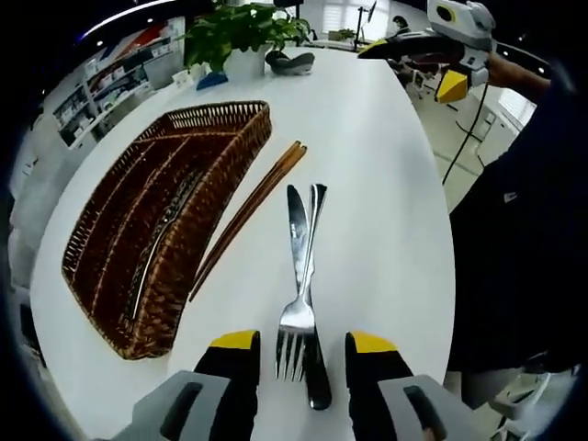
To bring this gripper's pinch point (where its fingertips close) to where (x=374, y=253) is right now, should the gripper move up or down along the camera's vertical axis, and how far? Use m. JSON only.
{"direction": "up", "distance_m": 0.033}

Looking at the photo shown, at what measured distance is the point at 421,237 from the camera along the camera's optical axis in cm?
20.3

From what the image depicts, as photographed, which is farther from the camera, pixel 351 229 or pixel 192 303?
pixel 351 229

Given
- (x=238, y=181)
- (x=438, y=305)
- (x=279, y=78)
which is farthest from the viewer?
(x=279, y=78)

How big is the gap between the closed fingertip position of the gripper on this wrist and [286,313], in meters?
0.048

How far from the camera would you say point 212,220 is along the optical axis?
0.202 metres

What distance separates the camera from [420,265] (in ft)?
0.607

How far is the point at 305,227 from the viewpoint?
210 millimetres

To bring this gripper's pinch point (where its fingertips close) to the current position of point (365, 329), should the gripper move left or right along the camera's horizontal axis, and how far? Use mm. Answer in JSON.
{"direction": "right", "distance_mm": 58}

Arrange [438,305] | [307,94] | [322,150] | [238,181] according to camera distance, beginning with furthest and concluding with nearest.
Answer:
[307,94] → [322,150] → [238,181] → [438,305]

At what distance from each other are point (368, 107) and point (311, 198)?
0.348 metres

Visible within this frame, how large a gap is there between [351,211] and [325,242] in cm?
5.1

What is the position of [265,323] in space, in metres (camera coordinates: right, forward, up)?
(-0.034, 0.161, -0.079)

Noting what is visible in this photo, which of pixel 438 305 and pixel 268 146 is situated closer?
pixel 438 305

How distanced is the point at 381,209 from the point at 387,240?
0.044 meters

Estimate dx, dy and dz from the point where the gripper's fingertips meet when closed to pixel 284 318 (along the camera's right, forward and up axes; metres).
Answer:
(-0.015, 0.039, -0.023)

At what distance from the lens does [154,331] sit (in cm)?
12.1

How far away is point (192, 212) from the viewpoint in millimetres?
166

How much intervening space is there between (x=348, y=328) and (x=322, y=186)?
16.8 centimetres

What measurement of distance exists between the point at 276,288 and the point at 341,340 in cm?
7.8

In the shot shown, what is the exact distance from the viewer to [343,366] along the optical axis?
0.141 meters

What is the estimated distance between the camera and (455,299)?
0.541 feet

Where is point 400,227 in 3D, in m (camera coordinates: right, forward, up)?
(0.113, 0.210, 0.010)

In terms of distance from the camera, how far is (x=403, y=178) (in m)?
0.251

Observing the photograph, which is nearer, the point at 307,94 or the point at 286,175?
the point at 286,175

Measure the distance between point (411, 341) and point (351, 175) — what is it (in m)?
0.214

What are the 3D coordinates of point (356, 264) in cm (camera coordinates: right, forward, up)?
(5.3, 18.9, -2.8)
